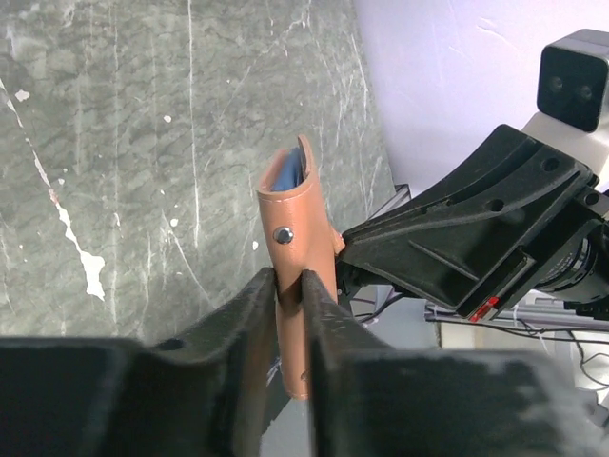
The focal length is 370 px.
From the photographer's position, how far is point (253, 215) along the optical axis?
421 mm

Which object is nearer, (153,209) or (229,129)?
(153,209)

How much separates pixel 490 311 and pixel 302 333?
0.120m

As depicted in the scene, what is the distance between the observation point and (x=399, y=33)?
697mm

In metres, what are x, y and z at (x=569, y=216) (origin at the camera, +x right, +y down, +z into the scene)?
(0.140, -0.008, 0.194)

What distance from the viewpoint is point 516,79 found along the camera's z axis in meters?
0.630

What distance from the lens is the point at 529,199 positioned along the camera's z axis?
0.601 ft

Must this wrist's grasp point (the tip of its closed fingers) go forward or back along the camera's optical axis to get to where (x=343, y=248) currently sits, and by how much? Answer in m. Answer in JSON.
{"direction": "forward", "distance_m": 0.043}

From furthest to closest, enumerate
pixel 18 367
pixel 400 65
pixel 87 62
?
pixel 400 65
pixel 87 62
pixel 18 367

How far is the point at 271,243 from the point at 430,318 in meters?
0.814

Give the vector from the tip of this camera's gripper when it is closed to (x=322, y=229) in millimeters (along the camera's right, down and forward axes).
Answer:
(7, -19, 10)

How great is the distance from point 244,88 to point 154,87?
0.385 ft

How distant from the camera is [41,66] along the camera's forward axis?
258 millimetres

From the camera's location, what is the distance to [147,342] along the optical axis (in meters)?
0.310

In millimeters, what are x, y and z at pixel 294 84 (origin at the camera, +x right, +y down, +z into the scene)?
(-12, -198, 501)

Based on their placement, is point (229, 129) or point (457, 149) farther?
point (457, 149)

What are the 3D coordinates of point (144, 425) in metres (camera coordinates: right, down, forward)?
(-0.016, 0.020, 0.037)

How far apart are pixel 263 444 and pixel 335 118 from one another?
45.6 centimetres

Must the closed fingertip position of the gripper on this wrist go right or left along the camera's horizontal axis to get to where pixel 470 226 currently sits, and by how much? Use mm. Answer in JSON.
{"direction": "right", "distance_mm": 88}

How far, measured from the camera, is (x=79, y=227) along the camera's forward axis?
272 mm

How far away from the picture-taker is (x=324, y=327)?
0.287 ft

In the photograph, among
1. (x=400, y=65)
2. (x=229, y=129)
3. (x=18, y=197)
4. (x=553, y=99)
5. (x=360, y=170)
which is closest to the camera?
(x=553, y=99)

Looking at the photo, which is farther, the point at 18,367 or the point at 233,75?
the point at 233,75

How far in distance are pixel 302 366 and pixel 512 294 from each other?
12.7 cm

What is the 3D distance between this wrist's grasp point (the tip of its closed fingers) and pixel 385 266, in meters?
0.068

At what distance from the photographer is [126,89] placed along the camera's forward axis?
12.11 inches

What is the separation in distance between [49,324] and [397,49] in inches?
27.92
